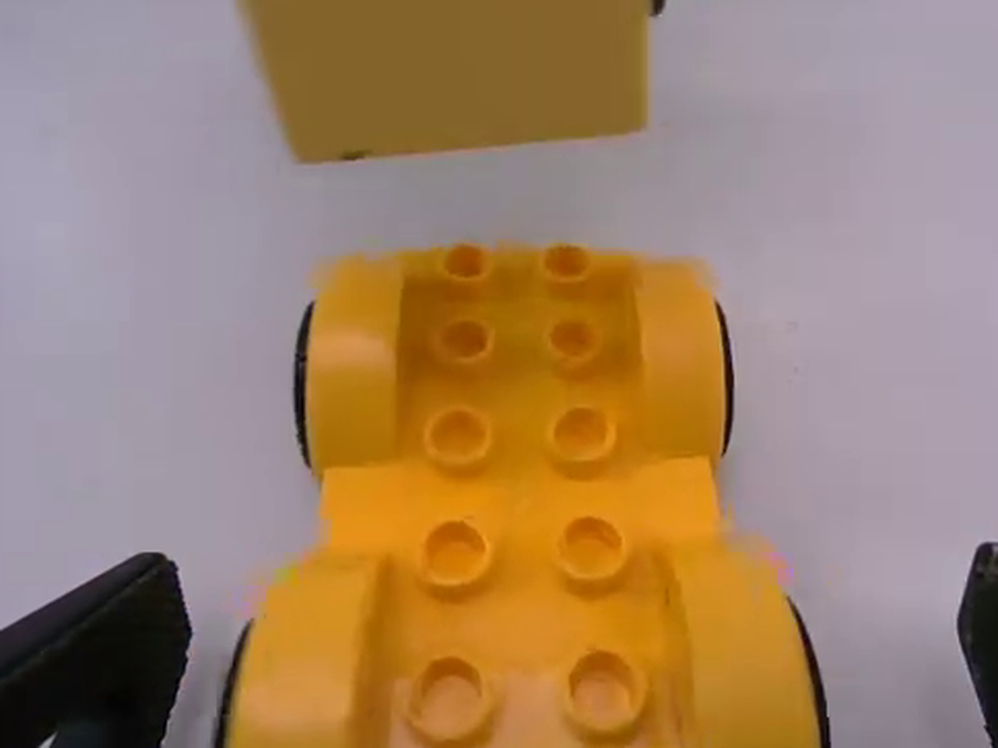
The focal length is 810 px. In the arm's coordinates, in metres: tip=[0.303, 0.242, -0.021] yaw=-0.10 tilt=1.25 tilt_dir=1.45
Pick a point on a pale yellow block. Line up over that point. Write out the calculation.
Pale yellow block: at (450, 34)
Going straight down, the gripper lands at: (571, 594)
Gap right in the image ≈ -0.013 m
Gap up in the image ≈ 0.020 m
Image right, in the arm's axes = (cos(yaw), sin(yaw)) = (cos(-0.10), sin(-0.10)) = (0.995, -0.100)
Image up, in the arm's axes = (-sin(yaw), cos(yaw)) = (0.100, 0.995)
Move = gap right × image right + gap up × image up = -0.013 × (0.995, -0.100) + 0.020 × (0.100, 0.995) = (-0.011, 0.021) m
Goal = tip + move = (0.303, 0.242) + (-0.011, 0.021) = (0.292, 0.263) m
Distance to move = √((-0.011)² + 0.021²) = 0.024 m
Lined up before the move (within 0.02 m)? 0.024 ≥ 0.02, so no
